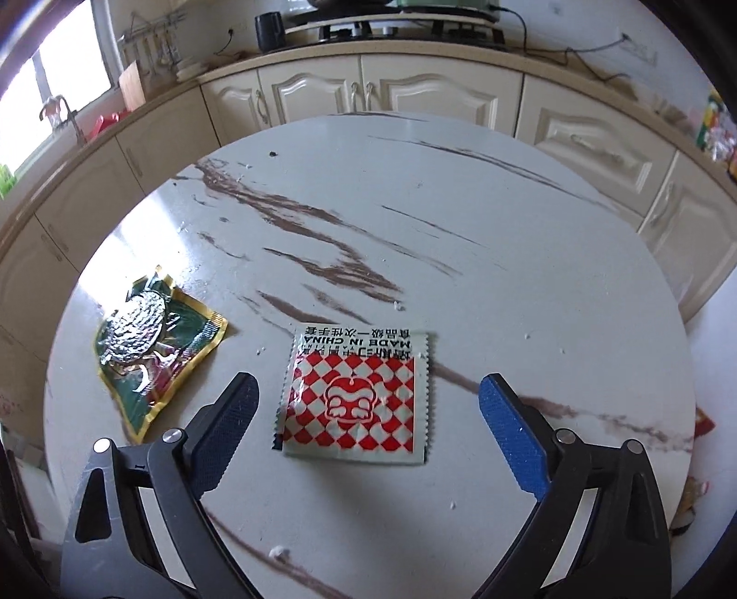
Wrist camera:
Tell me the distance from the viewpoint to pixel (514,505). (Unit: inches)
3.3
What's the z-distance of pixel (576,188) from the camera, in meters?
0.209
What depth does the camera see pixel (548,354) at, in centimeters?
12.3
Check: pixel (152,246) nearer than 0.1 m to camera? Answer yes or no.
no
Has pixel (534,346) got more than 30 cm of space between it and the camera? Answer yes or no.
no
